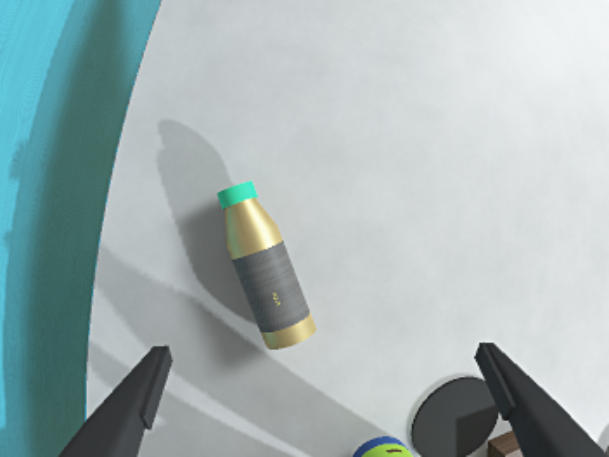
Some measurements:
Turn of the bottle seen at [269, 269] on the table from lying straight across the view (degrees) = 70
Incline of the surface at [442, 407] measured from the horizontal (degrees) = 0
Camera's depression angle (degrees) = 83
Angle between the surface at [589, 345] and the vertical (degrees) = 90
